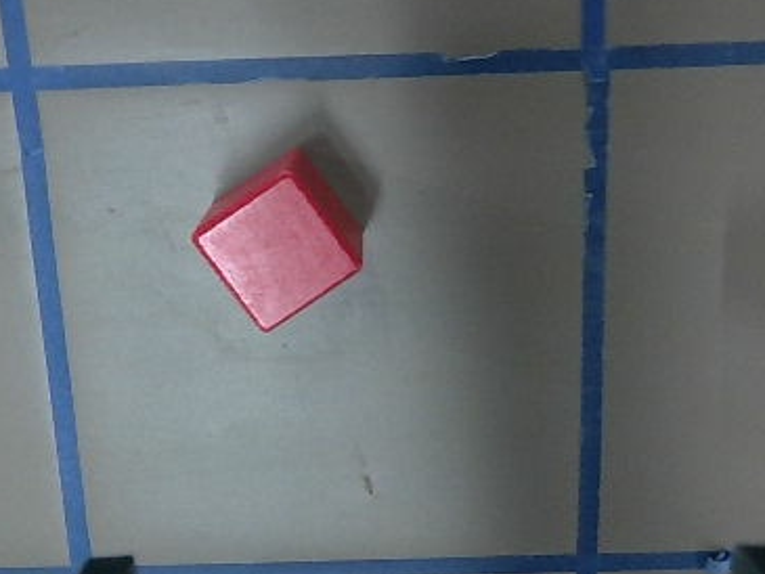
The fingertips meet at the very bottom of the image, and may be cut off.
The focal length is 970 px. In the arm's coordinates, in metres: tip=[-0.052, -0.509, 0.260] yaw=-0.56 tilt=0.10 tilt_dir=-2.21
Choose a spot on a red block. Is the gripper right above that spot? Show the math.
Red block: pixel (283, 241)
Spot straight below the gripper: (388, 227)
Gap right in the picture: about -0.041 m
Gap up in the picture: about 0.006 m
Picture right, in the arm's axes = (cos(yaw), sin(yaw)) = (cos(-0.56), sin(-0.56)) = (0.847, -0.531)
Picture up, in the arm's axes = (-sin(yaw), cos(yaw)) = (0.531, 0.847)
Move = gap right * picture right + gap up * picture up = -0.041 * (0.847, -0.531) + 0.006 * (0.531, 0.847) = (-0.032, 0.027) m
Target = tip + move = (-0.052, -0.509) + (-0.032, 0.027) = (-0.084, -0.482) m
Distance to move = sqrt((-0.032)^2 + 0.027^2) = 0.042 m
Lined up (within 0.02 m)? 0.042 >= 0.02, so no
